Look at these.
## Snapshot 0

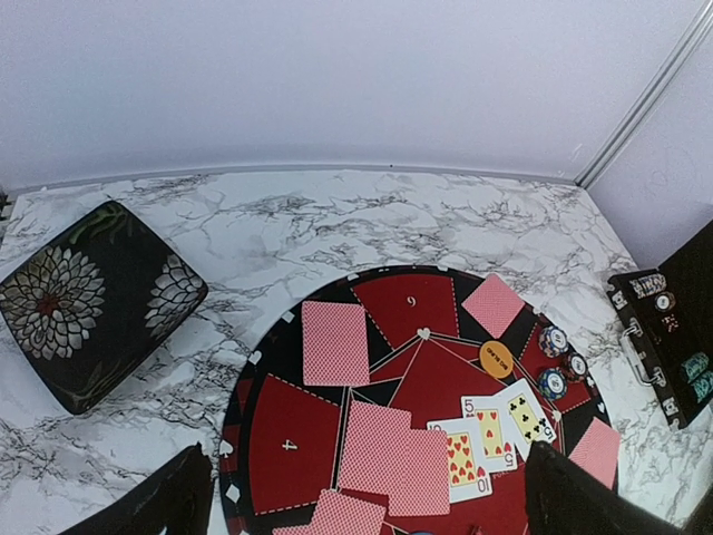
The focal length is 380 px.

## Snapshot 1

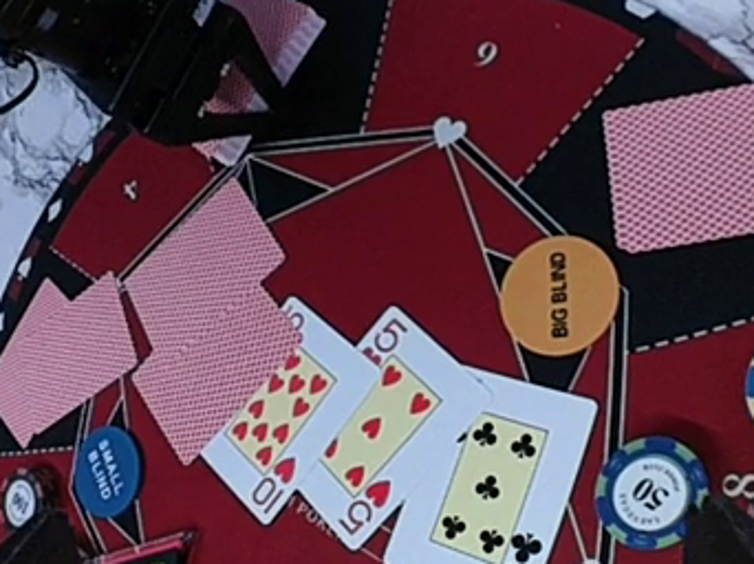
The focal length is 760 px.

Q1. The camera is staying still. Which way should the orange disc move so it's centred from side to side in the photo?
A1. left

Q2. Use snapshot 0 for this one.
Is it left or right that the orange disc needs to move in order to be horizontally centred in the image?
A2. left

